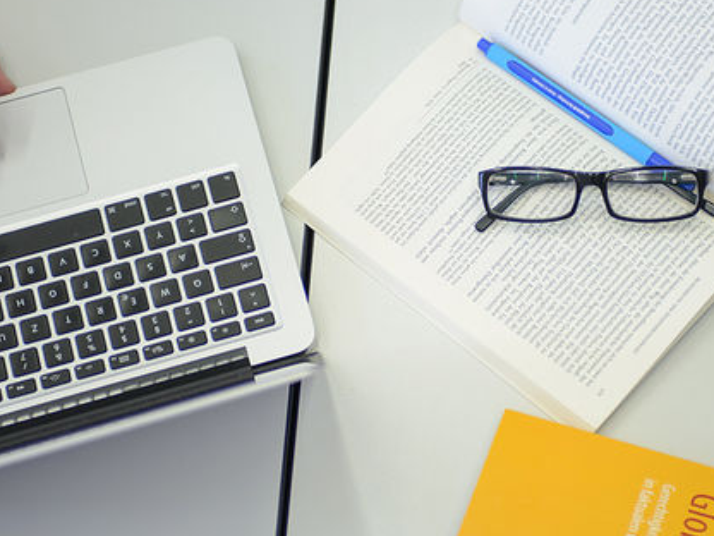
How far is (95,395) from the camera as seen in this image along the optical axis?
74 centimetres

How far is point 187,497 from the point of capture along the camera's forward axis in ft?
2.59

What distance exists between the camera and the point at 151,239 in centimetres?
76

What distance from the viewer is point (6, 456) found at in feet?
2.39

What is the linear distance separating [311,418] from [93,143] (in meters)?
0.28

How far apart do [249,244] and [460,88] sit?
224mm

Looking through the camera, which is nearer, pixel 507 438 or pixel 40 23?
pixel 507 438

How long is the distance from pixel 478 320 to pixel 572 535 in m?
0.17

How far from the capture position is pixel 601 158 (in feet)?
2.67

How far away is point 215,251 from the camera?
0.76 m

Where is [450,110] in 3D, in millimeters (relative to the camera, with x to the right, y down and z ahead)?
(75, -126, 839)

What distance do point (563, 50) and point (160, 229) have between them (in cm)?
33

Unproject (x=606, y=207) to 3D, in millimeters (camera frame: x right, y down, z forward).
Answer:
(192, -47, 791)

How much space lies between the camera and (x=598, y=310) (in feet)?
2.51

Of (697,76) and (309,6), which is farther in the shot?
(309,6)

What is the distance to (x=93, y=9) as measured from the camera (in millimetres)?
926

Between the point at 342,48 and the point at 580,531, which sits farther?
the point at 342,48

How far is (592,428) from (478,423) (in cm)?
9

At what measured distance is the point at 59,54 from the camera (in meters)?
0.91

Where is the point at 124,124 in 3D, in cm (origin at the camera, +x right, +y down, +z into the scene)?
(-19, -11, 85)

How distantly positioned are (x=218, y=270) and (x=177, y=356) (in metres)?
0.07
